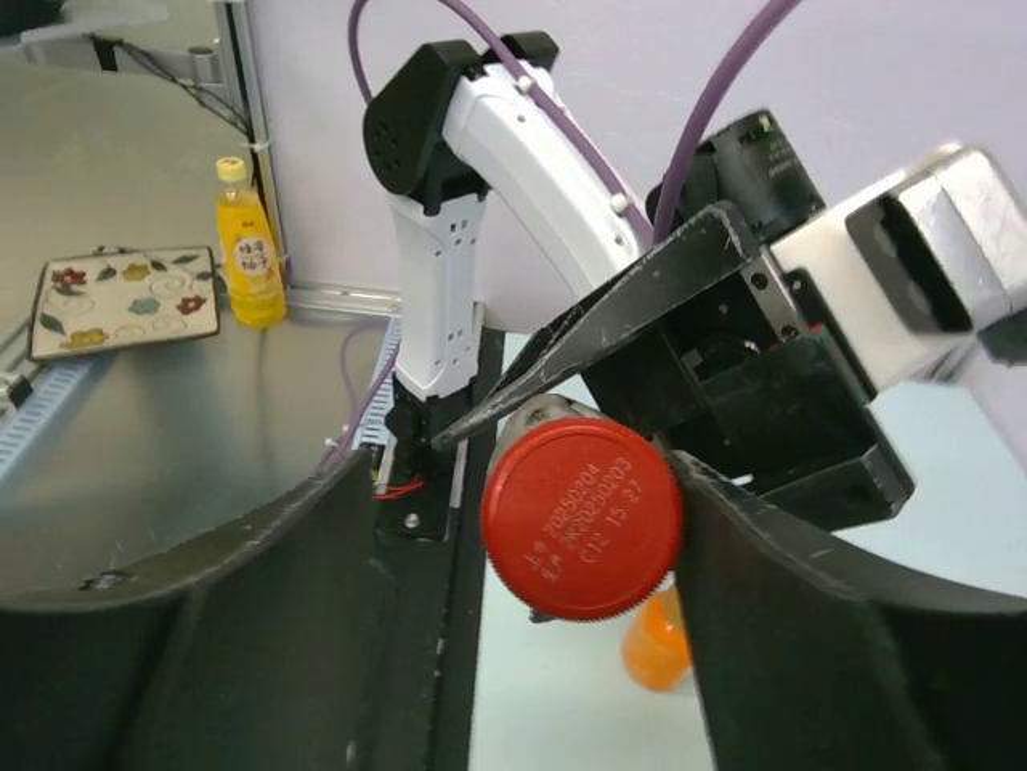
Is the bottle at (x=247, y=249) or the red cap at (x=583, y=505) wider in reality?
[A] the bottle
[B] the red cap
Answer: A
Quick one: in the image, is the red cap at (x=583, y=505) down or up from the bottle?
[A] up
[B] down
Answer: B
would the red cap at (x=583, y=505) travel farther from the camera or closer to it on its way to the bottle?
[A] closer
[B] farther
Answer: B
